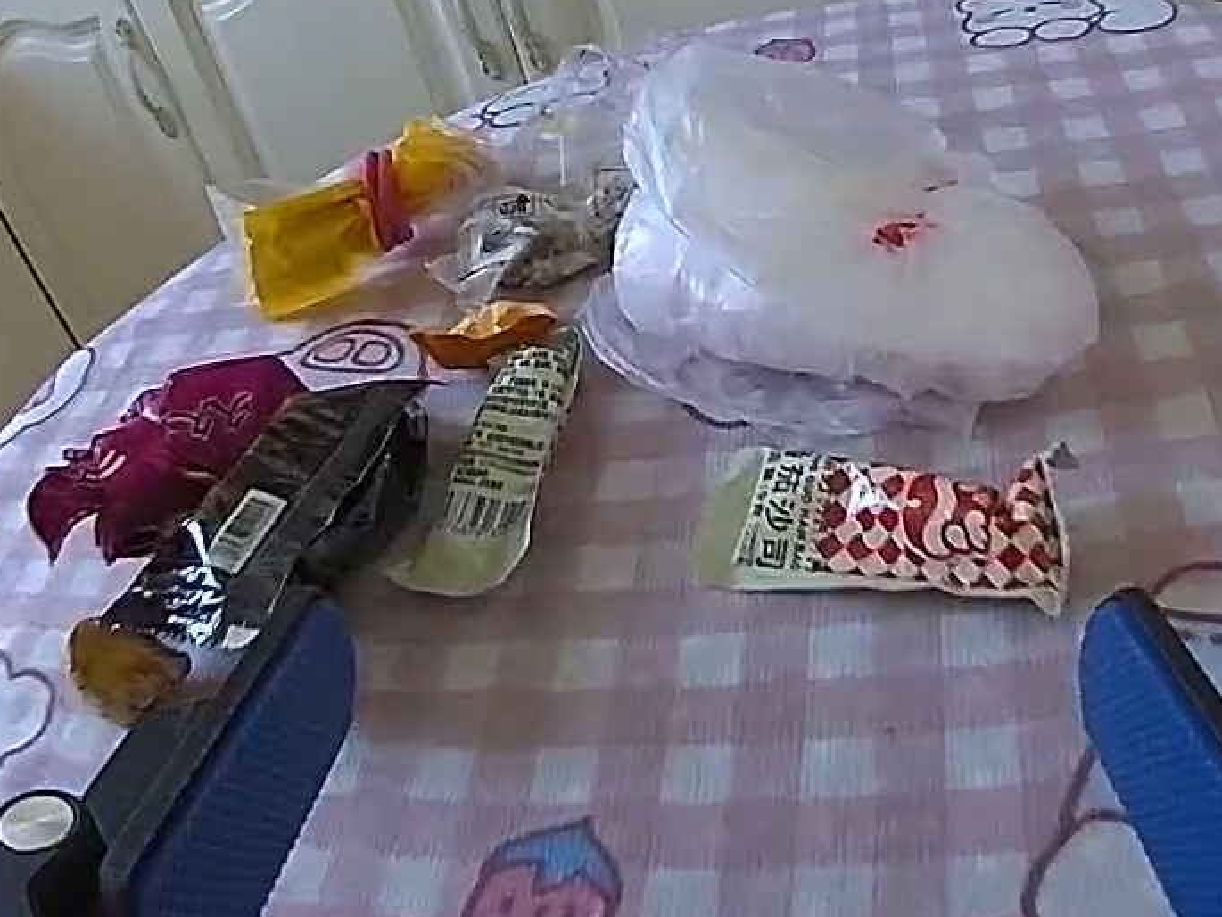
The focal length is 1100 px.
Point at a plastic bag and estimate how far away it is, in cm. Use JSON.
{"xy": [800, 225], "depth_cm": 21.7}
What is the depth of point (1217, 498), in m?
0.19
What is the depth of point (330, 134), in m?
1.01
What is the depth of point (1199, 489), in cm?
19.6
